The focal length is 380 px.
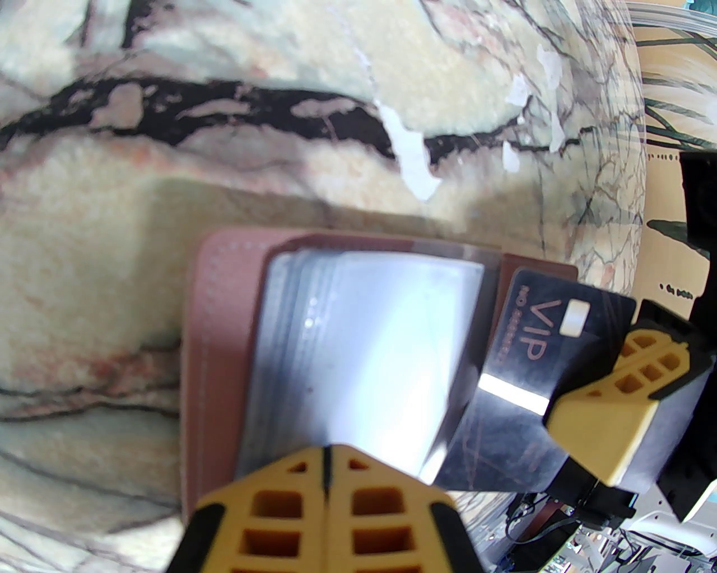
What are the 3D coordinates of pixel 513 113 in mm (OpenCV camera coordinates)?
(73, -62, 121)

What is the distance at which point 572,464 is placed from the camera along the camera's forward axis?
0.326 metres

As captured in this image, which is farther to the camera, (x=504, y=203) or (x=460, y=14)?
(x=504, y=203)

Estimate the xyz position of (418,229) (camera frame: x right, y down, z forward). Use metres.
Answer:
(0.026, -0.013, 0.102)

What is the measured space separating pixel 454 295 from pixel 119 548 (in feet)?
0.401

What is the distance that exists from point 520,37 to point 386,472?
0.543 ft

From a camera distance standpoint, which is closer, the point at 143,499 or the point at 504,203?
the point at 143,499

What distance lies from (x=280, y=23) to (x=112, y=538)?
0.135 m

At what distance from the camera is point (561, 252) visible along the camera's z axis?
0.177 meters

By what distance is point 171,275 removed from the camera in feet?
0.220

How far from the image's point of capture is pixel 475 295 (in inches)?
4.08

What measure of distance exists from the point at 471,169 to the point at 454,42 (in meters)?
0.043

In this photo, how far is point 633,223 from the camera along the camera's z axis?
36.0cm

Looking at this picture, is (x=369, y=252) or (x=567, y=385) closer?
(x=369, y=252)

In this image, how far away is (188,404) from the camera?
68mm

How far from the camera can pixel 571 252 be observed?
0.621 ft

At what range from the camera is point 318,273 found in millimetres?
73
